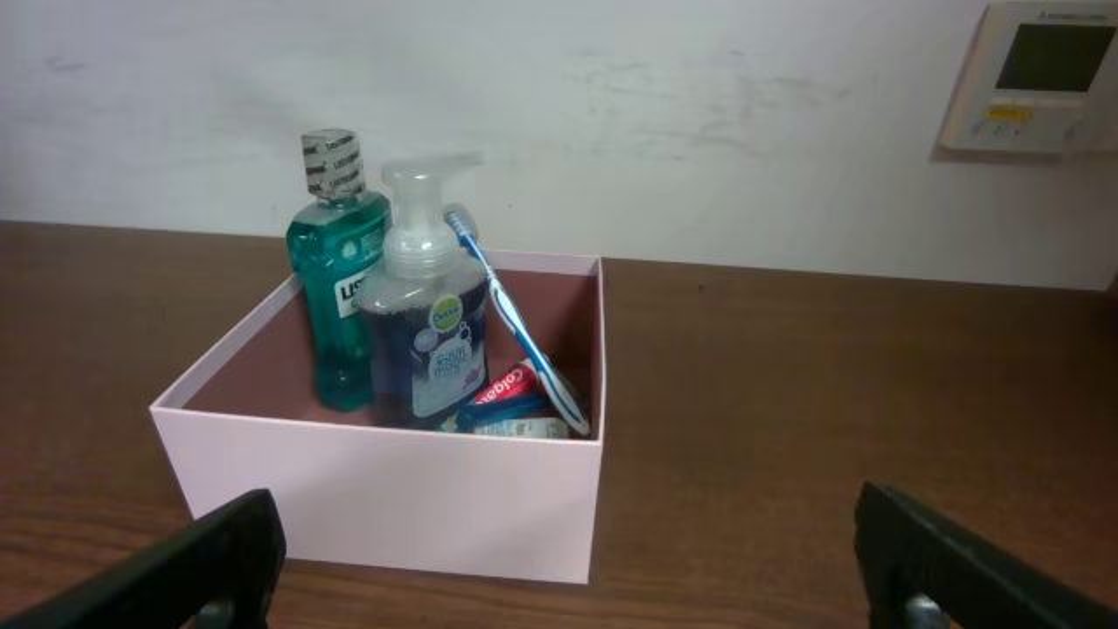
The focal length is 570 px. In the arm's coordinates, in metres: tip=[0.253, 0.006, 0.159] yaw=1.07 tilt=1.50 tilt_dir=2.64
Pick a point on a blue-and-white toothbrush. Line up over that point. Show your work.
Blue-and-white toothbrush: at (556, 381)
Going straight down, the gripper lands: below the image
Offset right in the image ≈ 0.005 m
Offset up in the image ≈ 0.222 m
Image right, in the arm's axes = (cos(yaw), sin(yaw)) = (cos(1.07), sin(1.07)) = (0.480, 0.877)
Image up, in the arm's axes = (-sin(yaw), cos(yaw)) = (-0.877, 0.480)
Move = offset right * image right + offset up * image up = 0.005 * (0.480, 0.877) + 0.222 * (-0.877, 0.480) = (-0.192, 0.111) m
Goal = tip + move = (0.253, 0.006) + (-0.192, 0.111) = (0.061, 0.117) m
Length of the move = sqrt((-0.192)^2 + 0.111^2) = 0.222 m
Lined up before the move (within 0.02 m)? 0.222 >= 0.02, so no
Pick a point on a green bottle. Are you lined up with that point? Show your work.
Green bottle: at (336, 233)
Going straight down, the gripper lands: below the image
Offset right in the image ≈ -0.123 m
Offset up in the image ≈ 0.236 m
Image right, in the arm's axes = (cos(yaw), sin(yaw)) = (cos(1.07), sin(1.07)) = (0.480, 0.877)
Image up, in the arm's axes = (-sin(yaw), cos(yaw)) = (-0.877, 0.480)
Move = offset right * image right + offset up * image up = -0.123 * (0.480, 0.877) + 0.236 * (-0.877, 0.480) = (-0.266, 0.005) m
Goal = tip + move = (0.253, 0.006) + (-0.266, 0.005) = (-0.013, 0.011) m
Length of the move = sqrt((-0.266)^2 + 0.005^2) = 0.266 m
Lined up (within 0.02 m)? 0.266 >= 0.02, so no
